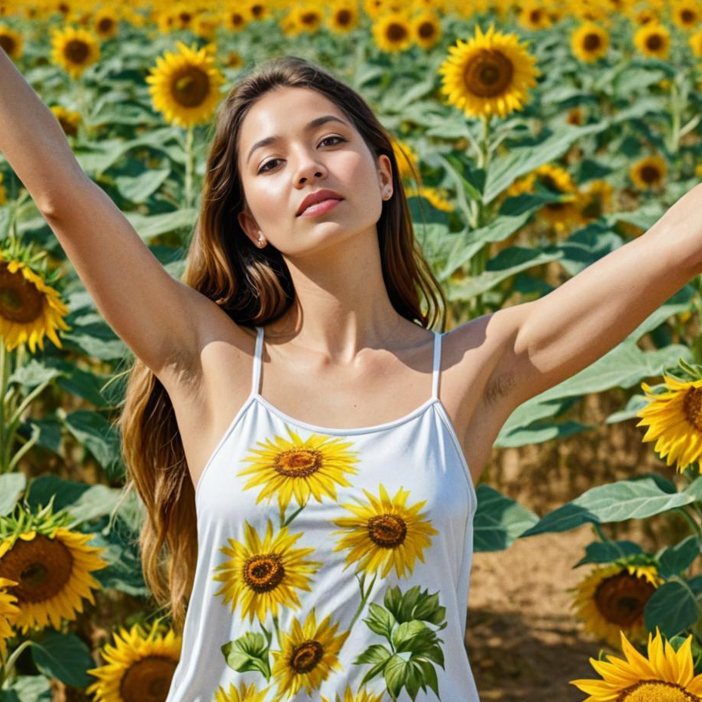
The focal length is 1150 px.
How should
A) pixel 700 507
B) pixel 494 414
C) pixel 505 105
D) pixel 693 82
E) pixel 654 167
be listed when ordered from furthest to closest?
pixel 693 82 > pixel 654 167 > pixel 505 105 > pixel 700 507 > pixel 494 414

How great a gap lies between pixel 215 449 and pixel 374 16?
838cm

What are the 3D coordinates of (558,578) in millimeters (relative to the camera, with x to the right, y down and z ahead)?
(733, 803, 4073)

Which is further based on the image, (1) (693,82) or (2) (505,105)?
(1) (693,82)

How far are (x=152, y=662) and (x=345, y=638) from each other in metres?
0.88

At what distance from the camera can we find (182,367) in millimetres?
1851

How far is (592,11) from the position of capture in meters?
8.82

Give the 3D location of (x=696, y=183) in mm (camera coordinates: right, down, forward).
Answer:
(1451, -706, 4823)

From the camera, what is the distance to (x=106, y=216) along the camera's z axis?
1754 millimetres

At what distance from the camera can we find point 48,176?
1715mm

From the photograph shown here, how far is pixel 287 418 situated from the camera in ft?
5.82

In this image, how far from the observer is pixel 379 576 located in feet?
5.53

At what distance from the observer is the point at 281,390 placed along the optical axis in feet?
5.99

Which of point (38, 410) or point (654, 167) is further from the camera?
point (654, 167)

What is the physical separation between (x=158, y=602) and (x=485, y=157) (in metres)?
2.07

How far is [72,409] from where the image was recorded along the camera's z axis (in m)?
4.47

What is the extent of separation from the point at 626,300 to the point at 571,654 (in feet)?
6.97

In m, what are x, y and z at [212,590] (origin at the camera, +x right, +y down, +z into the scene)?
(-0.21, 0.36, 1.73)

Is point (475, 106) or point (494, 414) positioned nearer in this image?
point (494, 414)

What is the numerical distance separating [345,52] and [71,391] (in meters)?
8.41

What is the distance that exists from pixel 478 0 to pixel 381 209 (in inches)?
555

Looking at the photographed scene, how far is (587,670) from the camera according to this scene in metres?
3.47

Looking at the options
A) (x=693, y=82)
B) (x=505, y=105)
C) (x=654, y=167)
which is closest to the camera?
(x=505, y=105)
